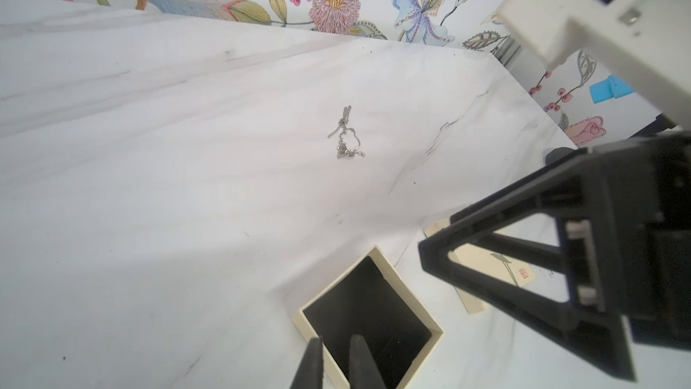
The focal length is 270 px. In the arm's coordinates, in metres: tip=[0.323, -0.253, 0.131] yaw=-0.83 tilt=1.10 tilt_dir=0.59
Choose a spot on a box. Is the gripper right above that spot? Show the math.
Box: at (369, 304)
Going straight down, the gripper lands at: (290, 377)
Error right in the image: about 0.053 m
Error up in the image: about 0.044 m
Image right, in the arm's axes = (cos(yaw), sin(yaw)) = (cos(-0.83), sin(-0.83)) = (0.675, -0.738)
Image up, in the arm's axes = (-sin(yaw), cos(yaw)) = (0.738, 0.675)
Move = error right * image right + error up * image up = 0.053 * (0.675, -0.738) + 0.044 * (0.738, 0.675) = (0.068, -0.009) m
New position = tip + move = (0.323, -0.253) + (0.068, -0.009) = (0.391, -0.262) m
Distance to move = sqrt(0.068^2 + (-0.009)^2) = 0.069 m
Lined up (within 0.02 m)? 0.069 >= 0.02, so no
